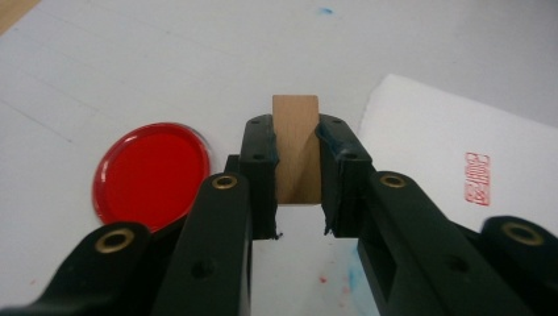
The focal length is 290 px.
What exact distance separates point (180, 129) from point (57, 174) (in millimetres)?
100

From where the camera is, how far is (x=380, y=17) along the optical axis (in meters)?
0.23

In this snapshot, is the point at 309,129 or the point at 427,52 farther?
the point at 427,52

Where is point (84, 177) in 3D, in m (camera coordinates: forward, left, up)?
(0.200, 0.137, -0.013)

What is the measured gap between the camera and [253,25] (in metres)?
0.24

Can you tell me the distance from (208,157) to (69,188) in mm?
106

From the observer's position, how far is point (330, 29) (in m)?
0.23

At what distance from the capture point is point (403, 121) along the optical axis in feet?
0.63

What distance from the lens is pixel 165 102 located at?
22.0 centimetres

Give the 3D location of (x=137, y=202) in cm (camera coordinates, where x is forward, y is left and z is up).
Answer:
(17.4, 8.7, -2.7)

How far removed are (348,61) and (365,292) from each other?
0.16m

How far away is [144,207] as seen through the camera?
0.563 ft

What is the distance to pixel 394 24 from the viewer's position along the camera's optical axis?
226 millimetres

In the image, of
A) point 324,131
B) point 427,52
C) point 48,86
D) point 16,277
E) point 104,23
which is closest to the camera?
point 324,131

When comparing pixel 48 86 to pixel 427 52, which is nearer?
pixel 427 52

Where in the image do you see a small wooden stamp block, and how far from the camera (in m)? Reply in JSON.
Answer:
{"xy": [296, 149], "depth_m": 0.104}

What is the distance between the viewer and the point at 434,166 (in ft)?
0.58

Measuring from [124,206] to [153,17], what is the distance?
18.0cm
